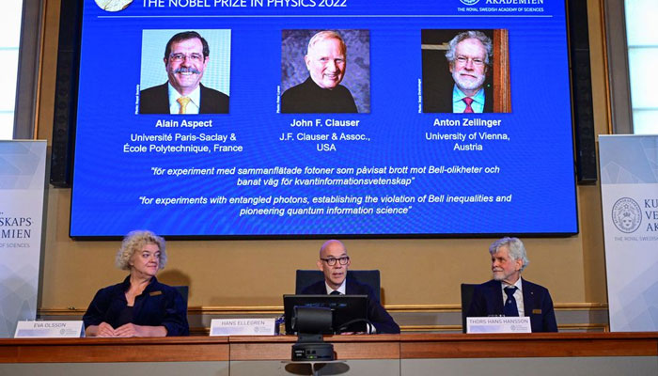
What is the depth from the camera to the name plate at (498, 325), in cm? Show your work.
Edge pixels: (466, 325), (531, 325)
Physical size across the view ≈ 30.1 cm
Size in pixels = 531 - 466 = 65 px
Focal length ≈ 750 px
Depth = focal length × physical size / size in pixels = 750 × 30.1 / 65 = 347.3 cm
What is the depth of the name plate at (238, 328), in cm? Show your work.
Edge pixels: (209, 327), (275, 326)
Physical size across the view ≈ 30.4 cm
Size in pixels = √((275 - 209)² + (327 - 326)²) = 66 px
Depth = focal length × physical size / size in pixels = 750 × 30.4 / 66 = 345.5 cm
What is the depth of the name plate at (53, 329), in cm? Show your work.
Edge pixels: (15, 329), (83, 329)
Physical size across the view ≈ 31.8 cm
Size in pixels = 83 - 15 = 68 px
Depth = focal length × physical size / size in pixels = 750 × 31.8 / 68 = 350.7 cm
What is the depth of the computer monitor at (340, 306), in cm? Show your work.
Edge pixels: (283, 314), (368, 314)
Physical size across the view ≈ 38.5 cm
Size in pixels = 368 - 283 = 85 px
Depth = focal length × physical size / size in pixels = 750 × 38.5 / 85 = 339.7 cm
